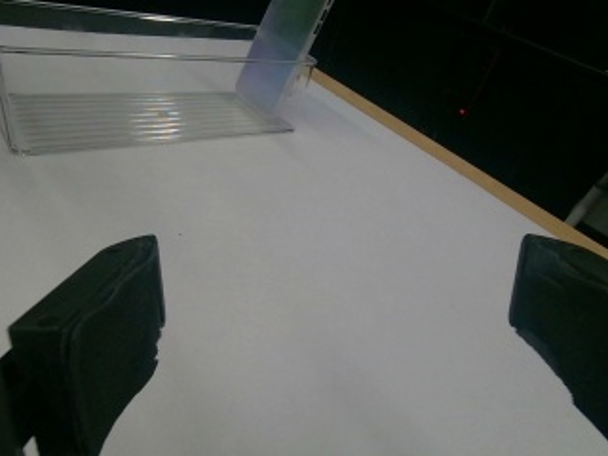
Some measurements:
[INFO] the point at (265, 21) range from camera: 421 millimetres
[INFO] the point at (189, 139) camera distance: 357 millimetres
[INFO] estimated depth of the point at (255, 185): 331 millimetres
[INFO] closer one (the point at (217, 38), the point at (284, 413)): The point at (284, 413)
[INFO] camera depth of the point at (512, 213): 415 millimetres
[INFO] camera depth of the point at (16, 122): 304 millimetres
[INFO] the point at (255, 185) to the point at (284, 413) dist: 188 millimetres
